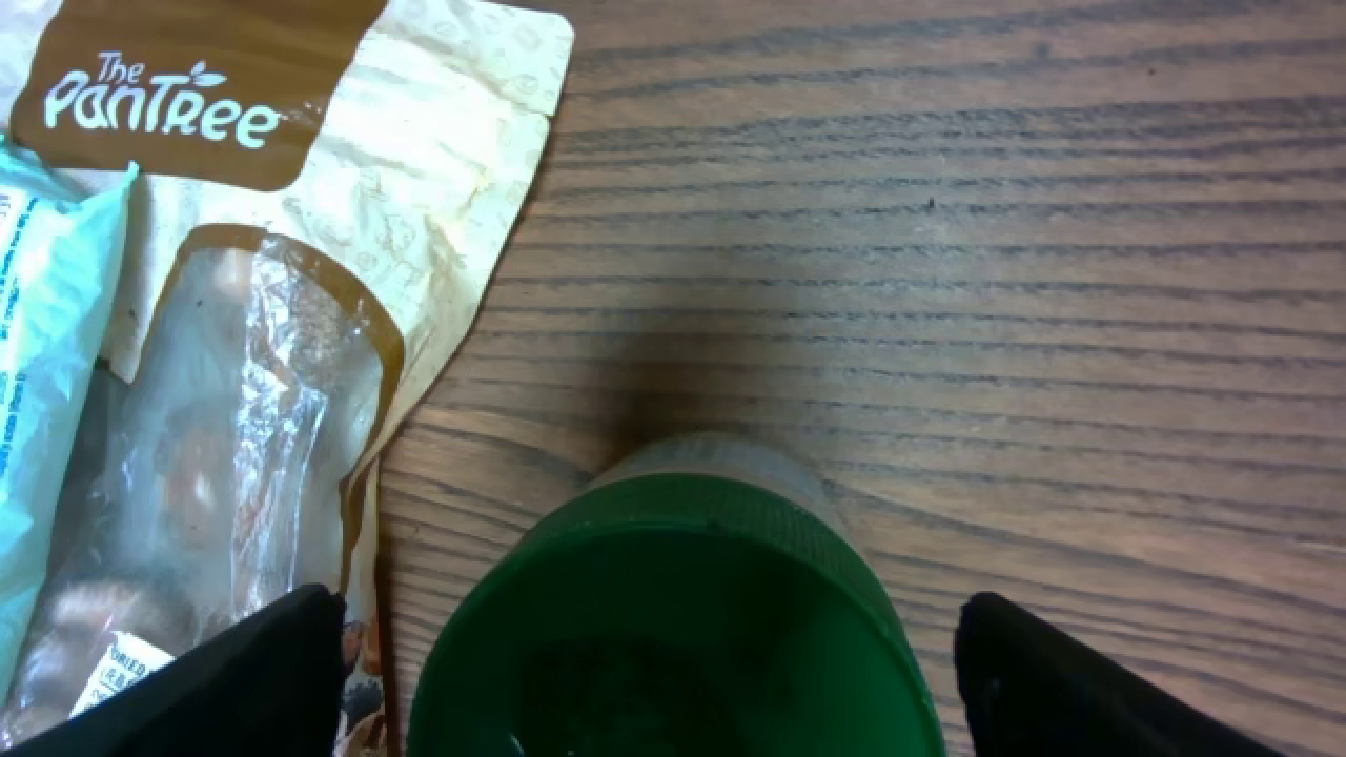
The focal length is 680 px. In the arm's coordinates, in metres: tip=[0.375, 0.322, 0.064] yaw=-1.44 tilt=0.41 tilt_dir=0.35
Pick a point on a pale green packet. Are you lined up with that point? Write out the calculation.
Pale green packet: pixel (64, 230)
Spot straight below the gripper: (665, 626)
Offset right in the picture: about -0.122 m
Offset up in the picture: about 0.061 m
Picture right, in the arm's axes = (cos(yaw), sin(yaw)) = (cos(-1.44), sin(-1.44)) = (0.130, -0.991)
Picture up, in the arm's axes = (-sin(yaw), cos(yaw)) = (0.991, 0.130)
Move = offset right * picture right + offset up * picture up = -0.122 * (0.130, -0.991) + 0.061 * (0.991, 0.130) = (0.045, 0.129) m
New position = tip + move = (0.375, 0.322) + (0.045, 0.129) = (0.420, 0.451) m
Length of the move = sqrt(0.045^2 + 0.129^2) = 0.137 m
Lined up (within 0.02 m)? 0.137 >= 0.02, so no
